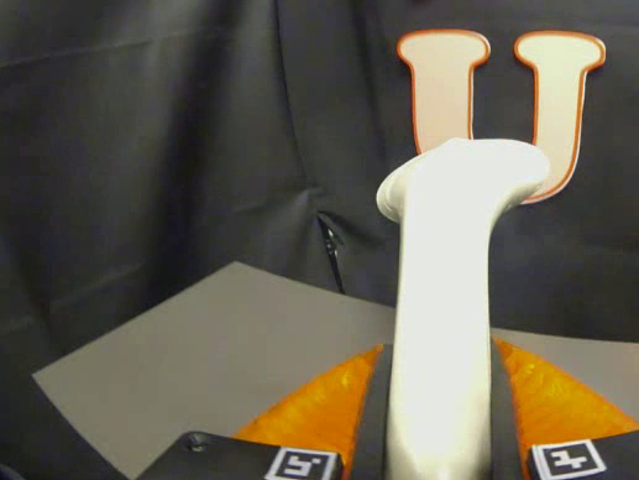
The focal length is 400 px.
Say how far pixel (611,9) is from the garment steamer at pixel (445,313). 23.6 inches
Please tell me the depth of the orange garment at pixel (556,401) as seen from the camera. That's 3.5 inches.
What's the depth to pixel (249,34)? The depth is 29.0 inches.
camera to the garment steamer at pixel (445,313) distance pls Close to 4.7 inches.
